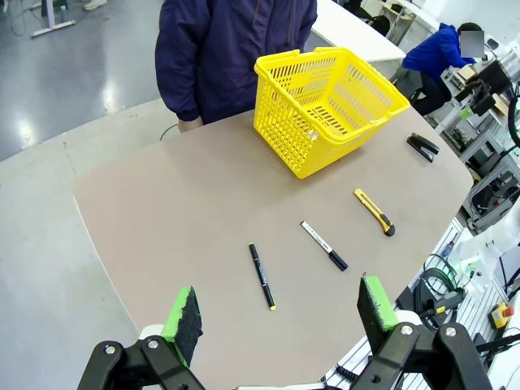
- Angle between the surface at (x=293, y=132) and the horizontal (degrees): 81
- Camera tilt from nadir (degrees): 35
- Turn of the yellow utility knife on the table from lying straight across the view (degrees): 55
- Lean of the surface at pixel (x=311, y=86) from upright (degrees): 7
